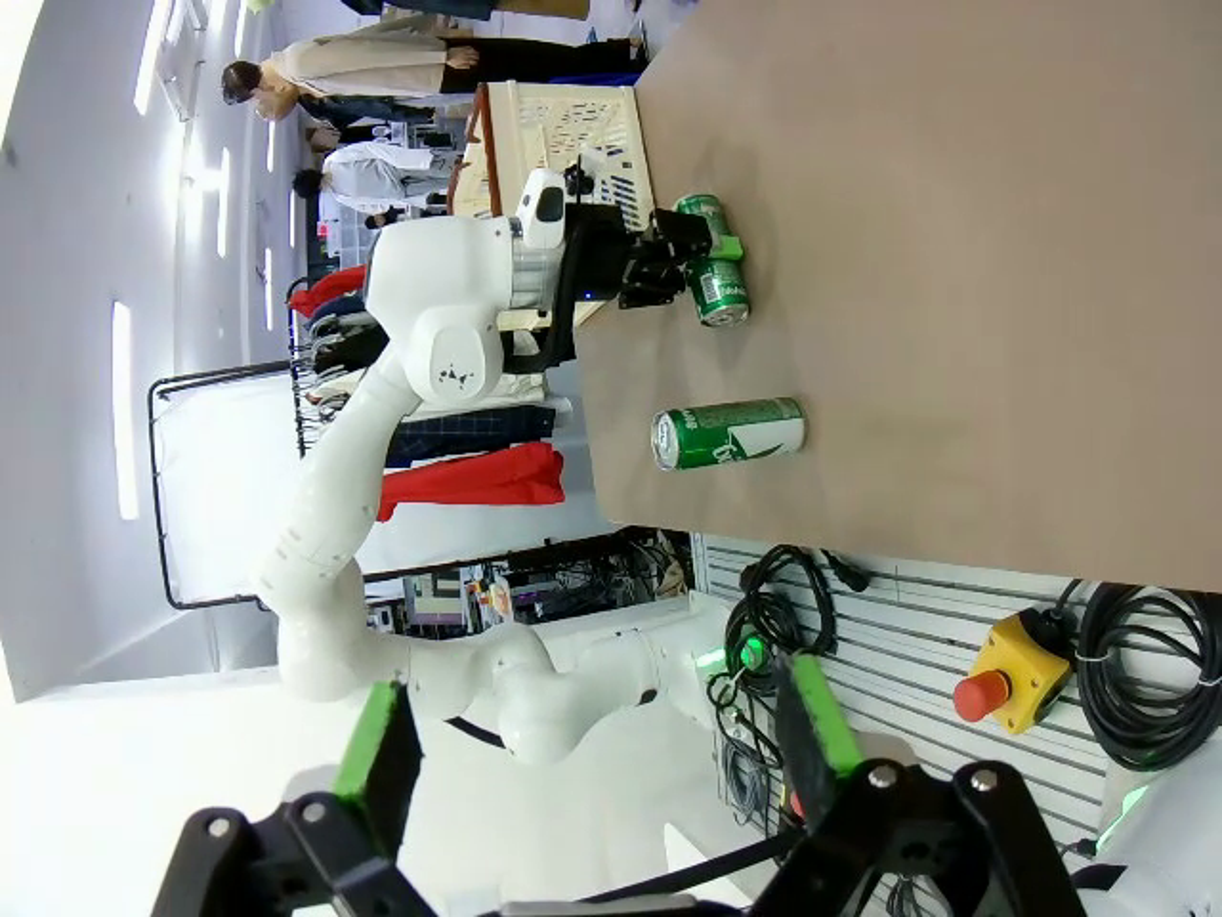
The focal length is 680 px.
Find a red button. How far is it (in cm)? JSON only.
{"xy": [982, 692], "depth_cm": 47.5}
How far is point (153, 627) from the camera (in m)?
2.868
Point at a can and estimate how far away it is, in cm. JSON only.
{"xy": [694, 438], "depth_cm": 56.1}
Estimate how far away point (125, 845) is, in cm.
153.6
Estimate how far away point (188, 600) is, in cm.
238.6
